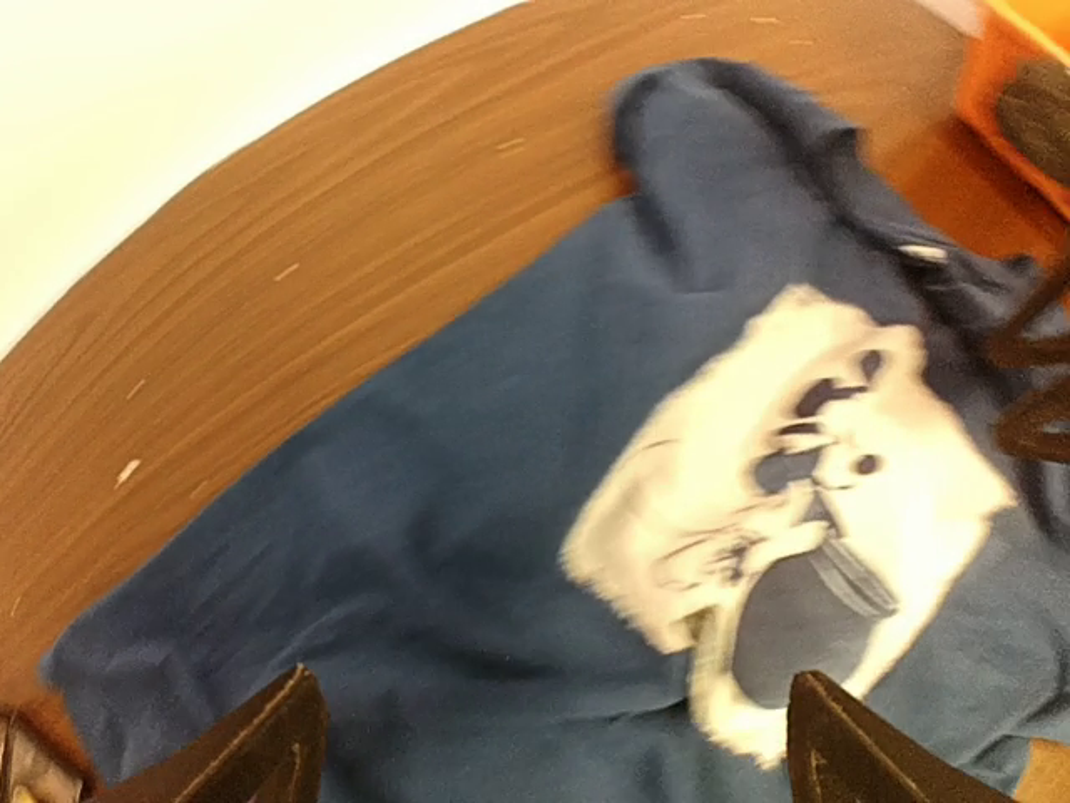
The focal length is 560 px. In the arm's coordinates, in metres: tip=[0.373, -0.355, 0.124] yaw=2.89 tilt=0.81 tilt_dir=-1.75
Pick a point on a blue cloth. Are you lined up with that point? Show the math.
Blue cloth: at (380, 556)
Going straight down, the gripper lands at: (574, 675)
Gap right in the image ≈ -0.074 m
Gap up in the image ≈ 0.041 m
Image right, in the arm's axes = (cos(yaw), sin(yaw)) = (cos(2.89), sin(2.89)) = (-0.969, 0.249)
Image up, in the arm's axes = (-sin(yaw), cos(yaw)) = (-0.249, -0.969)
Move = gap right × image right + gap up × image up = -0.074 × (-0.969, 0.249) + 0.041 × (-0.249, -0.969) = (0.061, -0.058) m
New position = tip + move = (0.373, -0.355) + (0.061, -0.058) = (0.434, -0.413) m
Distance to move = √(0.061² + (-0.058)²) = 0.084 m
Lined up (within 0.02 m)? 0.084 ≥ 0.02, so no
